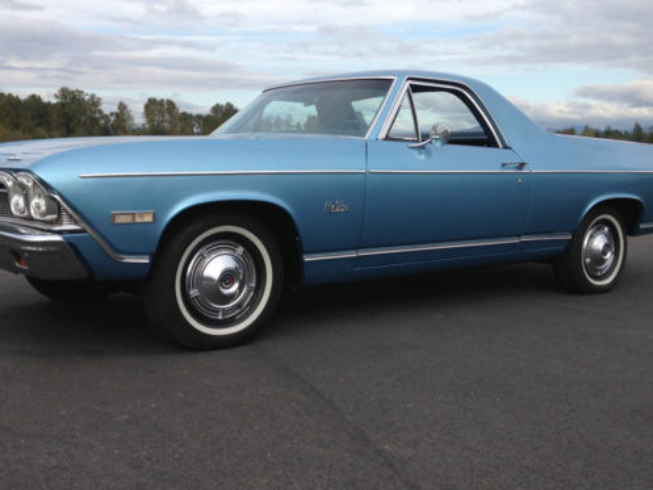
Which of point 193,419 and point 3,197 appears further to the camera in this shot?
point 3,197

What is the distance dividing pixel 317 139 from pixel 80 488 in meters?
2.44

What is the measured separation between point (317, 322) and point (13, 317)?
183cm

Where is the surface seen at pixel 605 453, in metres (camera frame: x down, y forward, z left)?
(0.73, 2.71, -0.98)

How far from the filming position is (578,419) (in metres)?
3.05

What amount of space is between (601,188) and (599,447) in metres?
3.22

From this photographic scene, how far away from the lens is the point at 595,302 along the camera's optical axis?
5469mm

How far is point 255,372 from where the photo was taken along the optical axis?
141 inches

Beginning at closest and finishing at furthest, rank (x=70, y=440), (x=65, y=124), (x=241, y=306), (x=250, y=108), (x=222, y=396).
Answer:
(x=70, y=440)
(x=222, y=396)
(x=241, y=306)
(x=250, y=108)
(x=65, y=124)

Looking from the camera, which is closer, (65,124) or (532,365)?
(532,365)

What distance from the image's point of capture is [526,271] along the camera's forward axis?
6.77m

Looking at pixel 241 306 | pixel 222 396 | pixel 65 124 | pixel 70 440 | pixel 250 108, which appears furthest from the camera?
pixel 65 124

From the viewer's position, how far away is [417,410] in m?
3.10

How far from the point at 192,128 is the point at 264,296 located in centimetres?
203

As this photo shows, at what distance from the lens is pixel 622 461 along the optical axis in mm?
2648

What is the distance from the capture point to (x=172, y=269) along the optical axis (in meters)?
3.69

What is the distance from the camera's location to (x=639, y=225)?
6.00 metres

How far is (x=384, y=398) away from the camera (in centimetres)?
324

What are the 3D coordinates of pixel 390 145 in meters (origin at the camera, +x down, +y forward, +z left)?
(-0.59, 4.46, -0.38)

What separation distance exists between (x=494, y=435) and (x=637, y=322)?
2402 millimetres

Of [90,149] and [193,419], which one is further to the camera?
[90,149]

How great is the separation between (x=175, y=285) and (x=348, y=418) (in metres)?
1.19

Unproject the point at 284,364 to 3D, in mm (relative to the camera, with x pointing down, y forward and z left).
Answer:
(580, 3721, 205)
